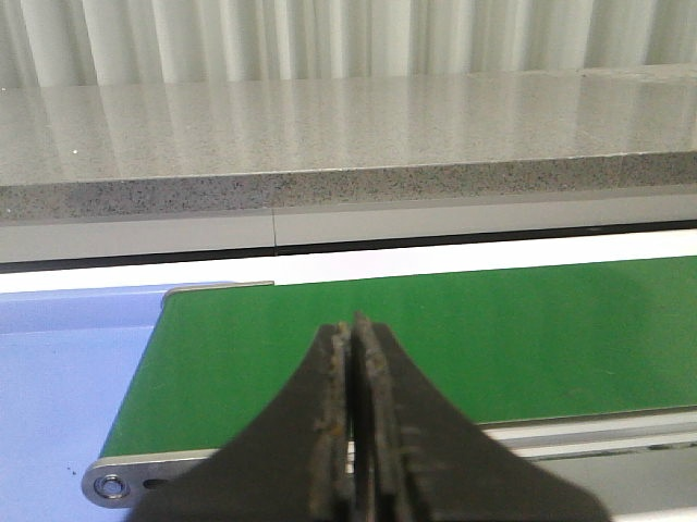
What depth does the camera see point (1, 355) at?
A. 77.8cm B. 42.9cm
B
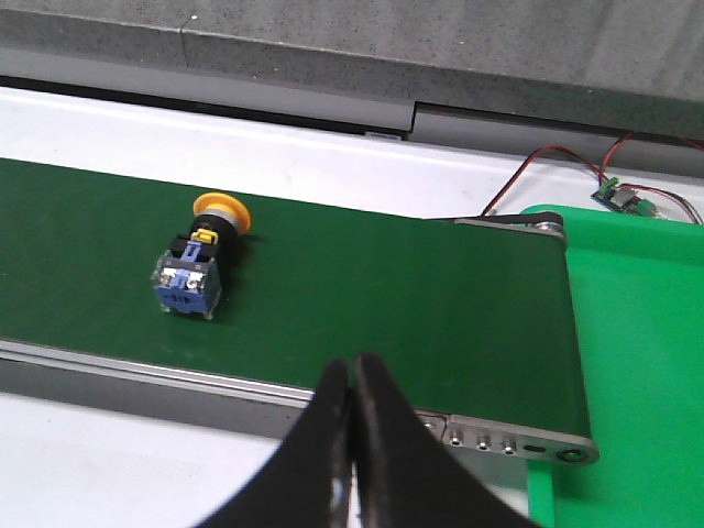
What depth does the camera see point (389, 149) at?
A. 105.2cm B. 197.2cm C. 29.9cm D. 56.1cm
D
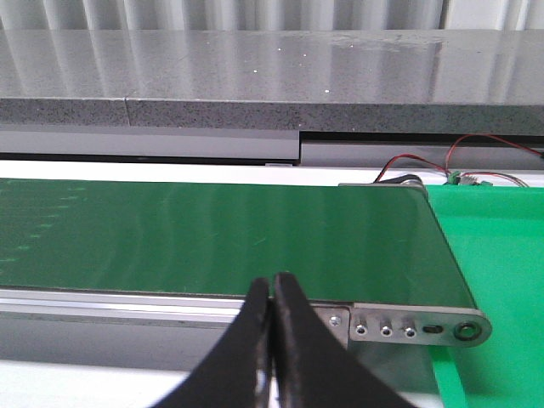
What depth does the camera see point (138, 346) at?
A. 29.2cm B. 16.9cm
A
